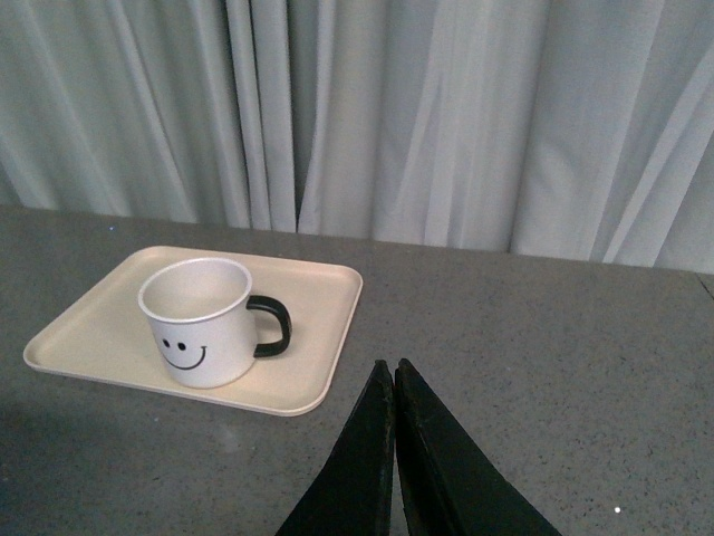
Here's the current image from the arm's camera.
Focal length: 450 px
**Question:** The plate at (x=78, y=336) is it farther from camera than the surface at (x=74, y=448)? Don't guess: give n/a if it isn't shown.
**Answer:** Yes

